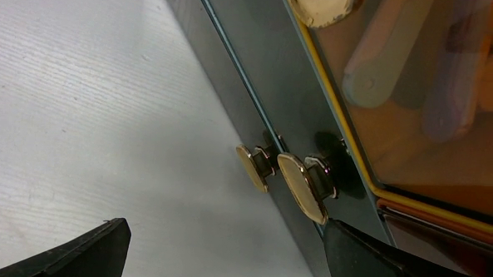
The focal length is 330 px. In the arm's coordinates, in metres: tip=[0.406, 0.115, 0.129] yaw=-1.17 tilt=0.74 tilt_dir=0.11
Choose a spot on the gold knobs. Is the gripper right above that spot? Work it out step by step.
Gold knobs: at (301, 186)
Where the gripper would land: (187, 181)
Gap right in the image ≈ 0.040 m
Gap up in the image ≈ 0.015 m
Image right, in the arm's axes = (cos(yaw), sin(yaw)) = (cos(-1.17), sin(-1.17)) = (0.390, -0.921)
Image up, in the arm's axes = (-sin(yaw), cos(yaw)) = (0.921, 0.390)
Move = gap right * image right + gap up * image up = 0.040 * (0.390, -0.921) + 0.015 * (0.921, 0.390) = (0.029, -0.031) m
Goal = tip + move = (0.406, 0.115) + (0.029, -0.031) = (0.435, 0.084) m
Length of the move = sqrt(0.029^2 + (-0.031)^2) = 0.042 m
Lined up (within 0.02 m)? 0.042 >= 0.02, so no
